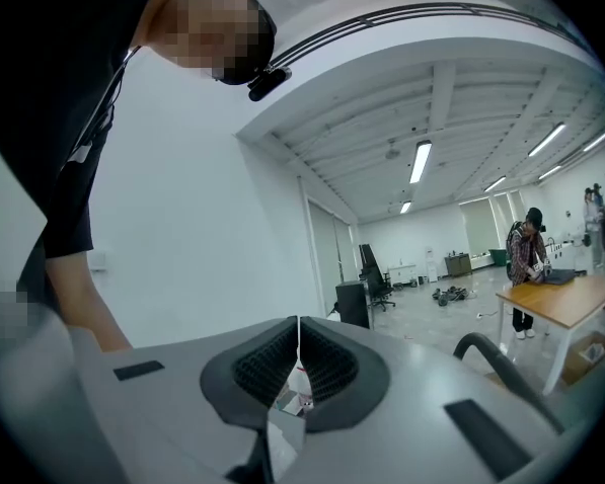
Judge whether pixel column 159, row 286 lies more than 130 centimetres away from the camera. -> no
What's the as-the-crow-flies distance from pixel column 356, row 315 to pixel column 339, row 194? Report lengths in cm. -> 261.2
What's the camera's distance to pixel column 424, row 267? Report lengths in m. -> 4.612
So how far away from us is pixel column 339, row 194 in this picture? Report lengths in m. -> 3.464
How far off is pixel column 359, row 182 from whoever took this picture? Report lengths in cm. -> 296.7
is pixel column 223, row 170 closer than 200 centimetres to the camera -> yes
